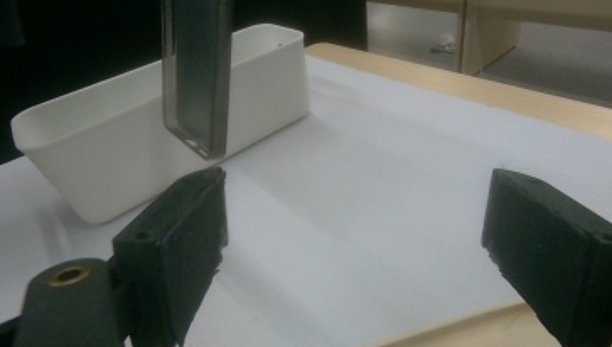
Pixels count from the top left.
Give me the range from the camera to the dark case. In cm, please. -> 23.0
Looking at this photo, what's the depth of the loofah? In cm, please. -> Not in the image.
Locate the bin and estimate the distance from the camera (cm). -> column 135, row 140, 32.6 cm
